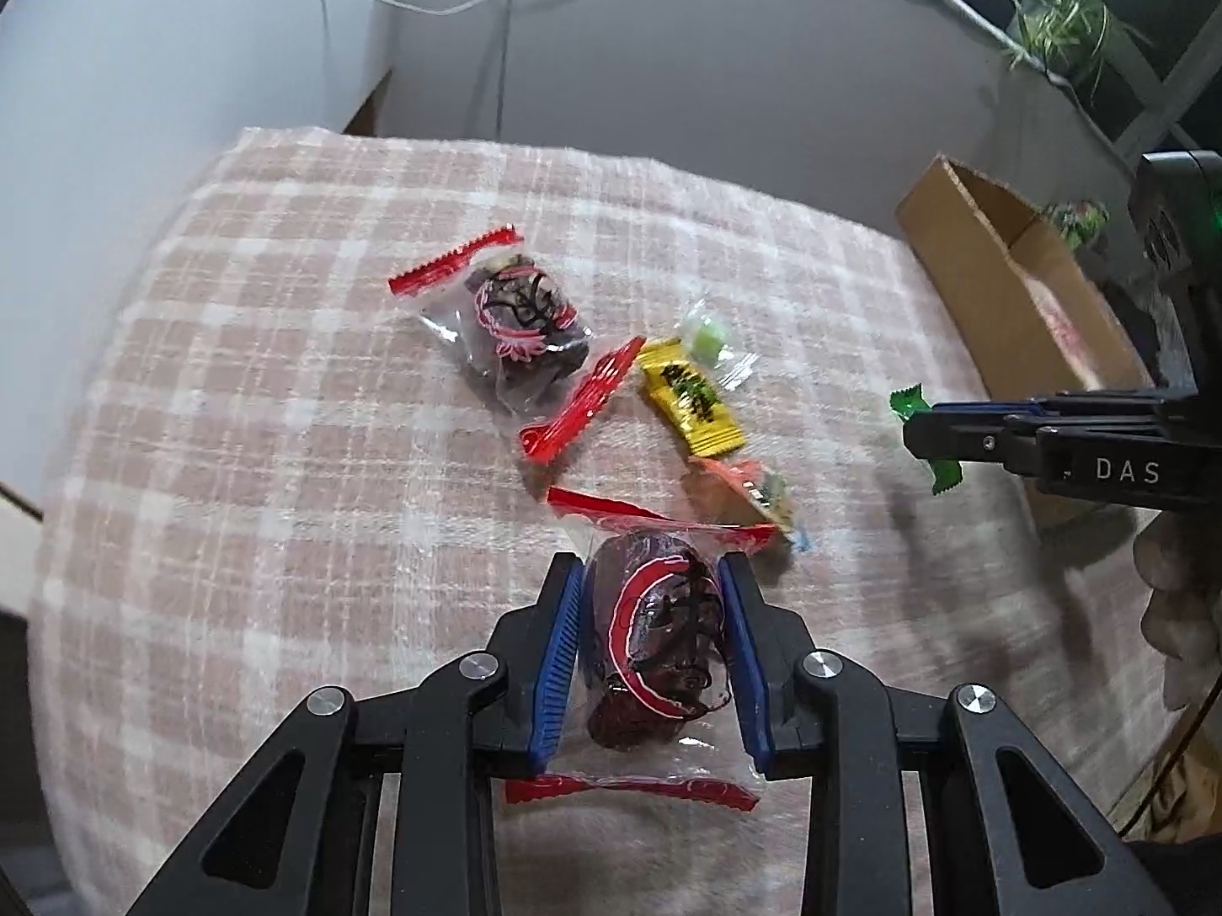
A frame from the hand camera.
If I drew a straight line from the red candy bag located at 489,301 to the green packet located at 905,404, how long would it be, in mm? 156 millimetres
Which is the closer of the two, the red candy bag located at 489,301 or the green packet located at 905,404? The red candy bag
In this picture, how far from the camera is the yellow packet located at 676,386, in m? 0.184 metres
